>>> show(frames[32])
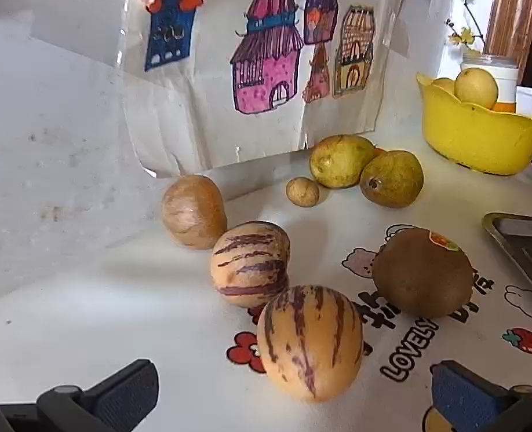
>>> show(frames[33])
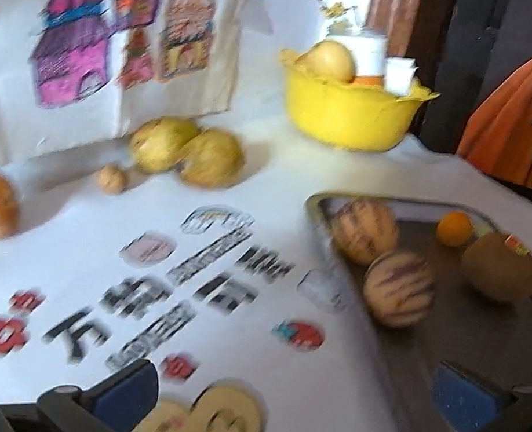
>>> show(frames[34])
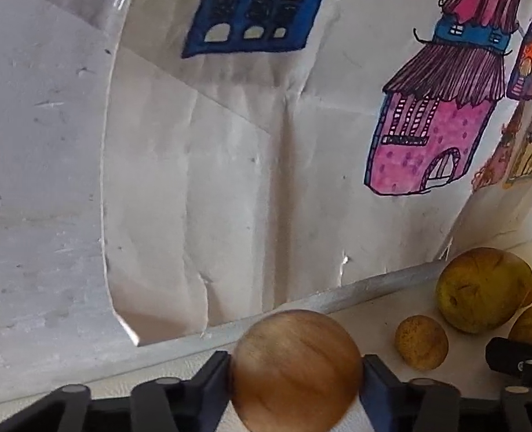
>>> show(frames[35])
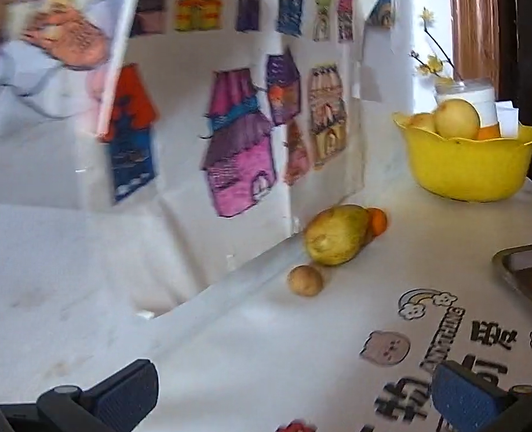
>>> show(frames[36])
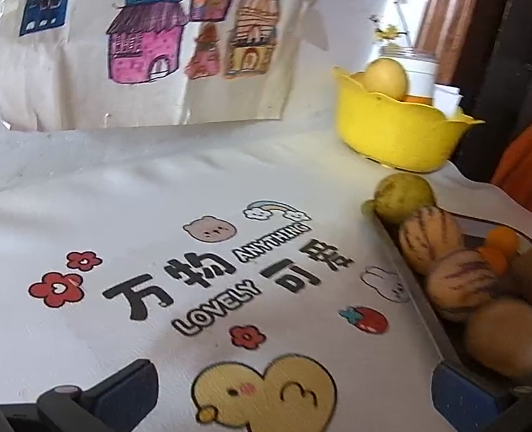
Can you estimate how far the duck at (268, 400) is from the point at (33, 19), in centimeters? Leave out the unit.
29.0
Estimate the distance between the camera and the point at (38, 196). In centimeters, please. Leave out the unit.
29.2
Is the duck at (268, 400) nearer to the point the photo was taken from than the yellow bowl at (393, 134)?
yes
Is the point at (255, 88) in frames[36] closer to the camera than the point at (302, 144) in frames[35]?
no
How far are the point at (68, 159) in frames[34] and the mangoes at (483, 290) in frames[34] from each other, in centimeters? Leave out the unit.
21.5
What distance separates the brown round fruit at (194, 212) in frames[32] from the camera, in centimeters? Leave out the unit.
27.3
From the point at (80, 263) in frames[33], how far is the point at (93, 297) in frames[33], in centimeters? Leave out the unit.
3.8
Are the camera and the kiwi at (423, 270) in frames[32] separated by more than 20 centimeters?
yes
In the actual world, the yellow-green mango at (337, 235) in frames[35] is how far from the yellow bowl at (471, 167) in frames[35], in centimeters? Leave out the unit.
22.3
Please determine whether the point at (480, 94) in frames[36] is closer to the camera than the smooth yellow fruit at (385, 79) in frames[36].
no
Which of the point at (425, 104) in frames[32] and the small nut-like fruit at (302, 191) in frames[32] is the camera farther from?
point at (425, 104) in frames[32]
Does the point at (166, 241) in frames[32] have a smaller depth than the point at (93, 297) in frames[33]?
no
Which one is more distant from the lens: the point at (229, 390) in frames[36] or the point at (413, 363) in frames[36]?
point at (413, 363) in frames[36]
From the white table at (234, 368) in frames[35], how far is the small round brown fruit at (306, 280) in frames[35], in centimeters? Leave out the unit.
10.4
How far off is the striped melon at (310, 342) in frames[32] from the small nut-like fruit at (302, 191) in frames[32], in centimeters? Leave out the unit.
21.1
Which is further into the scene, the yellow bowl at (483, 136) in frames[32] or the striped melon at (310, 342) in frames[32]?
yellow bowl
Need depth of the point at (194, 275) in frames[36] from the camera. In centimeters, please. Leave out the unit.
25.3
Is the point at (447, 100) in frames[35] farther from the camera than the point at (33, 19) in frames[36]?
yes
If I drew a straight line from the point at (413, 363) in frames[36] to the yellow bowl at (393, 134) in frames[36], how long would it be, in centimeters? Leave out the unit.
35.2
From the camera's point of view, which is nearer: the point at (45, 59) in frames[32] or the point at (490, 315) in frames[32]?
point at (45, 59) in frames[32]
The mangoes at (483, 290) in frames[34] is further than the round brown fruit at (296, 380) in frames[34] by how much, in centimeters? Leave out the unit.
9.2
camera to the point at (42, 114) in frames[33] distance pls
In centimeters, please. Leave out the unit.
31.3
